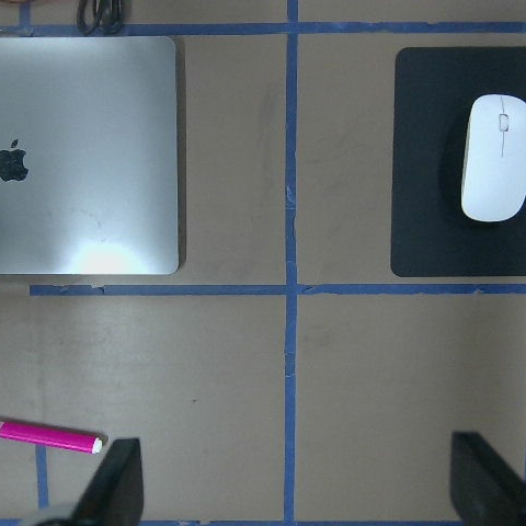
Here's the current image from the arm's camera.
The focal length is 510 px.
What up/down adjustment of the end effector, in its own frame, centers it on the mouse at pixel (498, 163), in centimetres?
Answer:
For the arm to point straight at the mouse at pixel (498, 163), its up/down shift in the gripper frame is 11.2 centimetres up.
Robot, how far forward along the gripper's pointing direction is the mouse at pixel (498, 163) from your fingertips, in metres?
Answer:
0.294 metres along the approach axis.
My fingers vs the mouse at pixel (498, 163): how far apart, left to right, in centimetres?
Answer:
Roughly 19.6 centimetres right for the mouse at pixel (498, 163).
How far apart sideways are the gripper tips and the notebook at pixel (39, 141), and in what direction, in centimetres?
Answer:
Should be 20.7 centimetres left.
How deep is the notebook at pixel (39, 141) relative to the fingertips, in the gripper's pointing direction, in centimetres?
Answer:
Around 31.5 centimetres forward.
